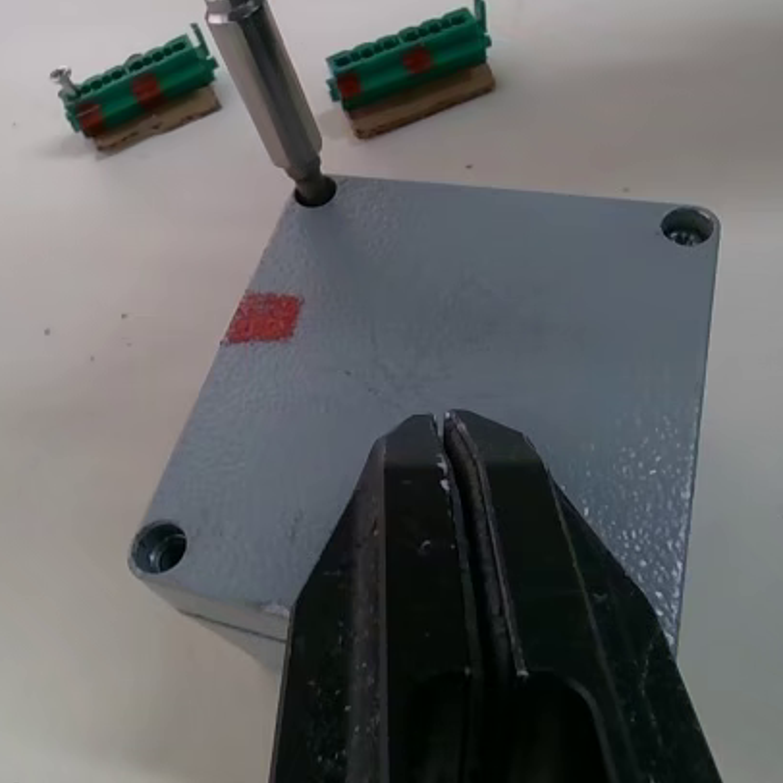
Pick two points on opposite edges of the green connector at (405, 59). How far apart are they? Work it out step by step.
True size ≈ 4.8 cm
Endpoints: (330, 90), (485, 27)
Size in pixels = √((485 - 330)² + (90 - 27)²) = 167 px
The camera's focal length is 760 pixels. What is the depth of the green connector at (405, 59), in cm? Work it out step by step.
Depth = focal length · true size / size in pixels = 760 · 4.8 / 167 = 21.8 cm
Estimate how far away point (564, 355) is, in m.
0.11
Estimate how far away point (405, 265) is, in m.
0.12
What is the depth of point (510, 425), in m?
0.10
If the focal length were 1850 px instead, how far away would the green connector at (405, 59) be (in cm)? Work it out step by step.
Depth = focal length · true size / size in pixels = 1850 · 4.8 / 167 = 53.2 cm
